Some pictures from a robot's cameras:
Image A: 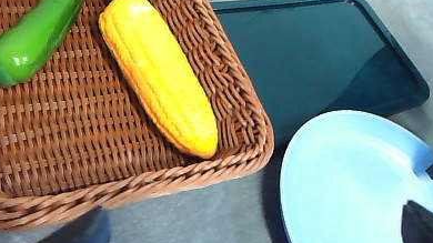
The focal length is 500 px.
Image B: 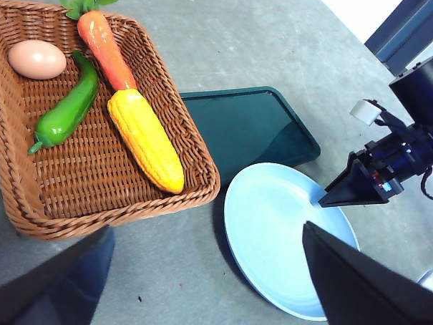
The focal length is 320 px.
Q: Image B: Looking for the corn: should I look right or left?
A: left
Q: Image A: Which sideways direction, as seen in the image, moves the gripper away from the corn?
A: right
